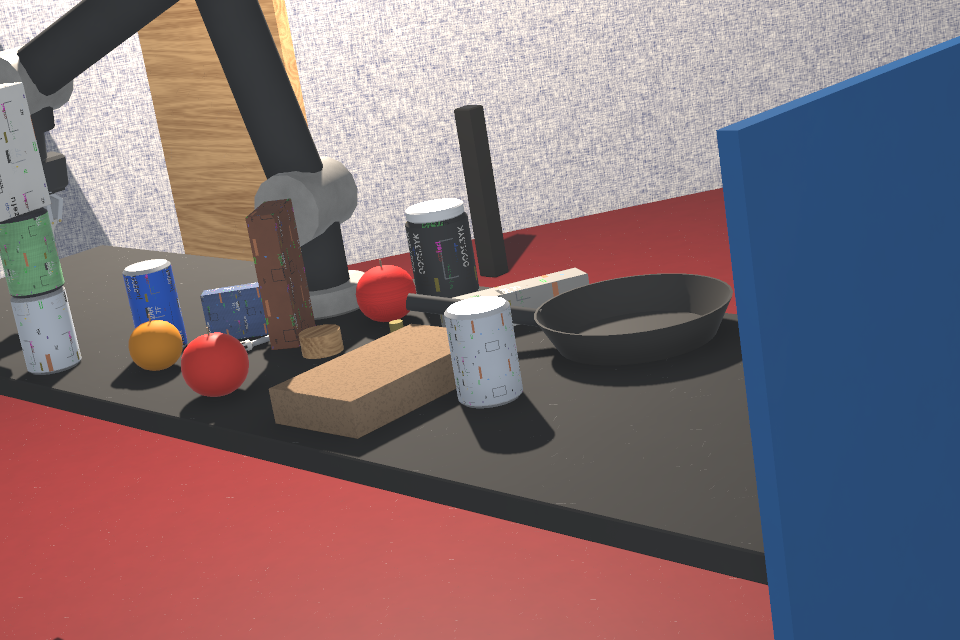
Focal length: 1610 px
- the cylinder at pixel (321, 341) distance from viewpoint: 2.06 m
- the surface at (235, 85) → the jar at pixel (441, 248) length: 0.36 m
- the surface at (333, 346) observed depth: 2.07 m
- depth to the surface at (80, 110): 4.98 m
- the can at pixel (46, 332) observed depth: 2.17 m
